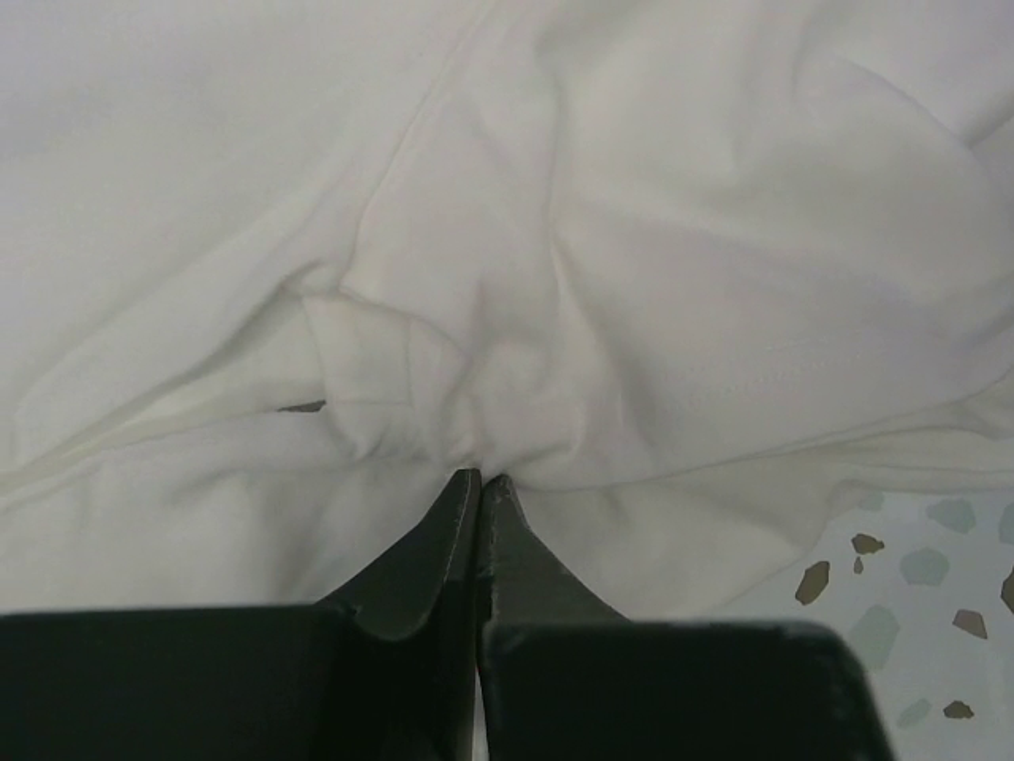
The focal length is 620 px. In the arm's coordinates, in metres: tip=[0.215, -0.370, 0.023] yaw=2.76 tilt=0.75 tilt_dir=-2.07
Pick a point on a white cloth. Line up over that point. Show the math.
White cloth: at (621, 254)
Spot straight below the gripper: (482, 486)
Error right in the image: about 0.033 m
Error up in the image: about 0.055 m
Image right, in the arm's axes = (cos(yaw), sin(yaw)) = (cos(2.76), sin(2.76)) = (-0.928, 0.372)
Image up, in the arm's axes = (-sin(yaw), cos(yaw)) = (-0.372, -0.928)
Move = error right * image right + error up * image up = 0.033 * (-0.928, 0.372) + 0.055 * (-0.372, -0.928) = (-0.051, -0.039) m
Target = tip + move = (0.215, -0.370) + (-0.051, -0.039) = (0.164, -0.409) m
Distance to move = sqrt((-0.051)^2 + (-0.039)^2) = 0.064 m
Already lined up (within 0.02 m)? 0.064 >= 0.02, so no
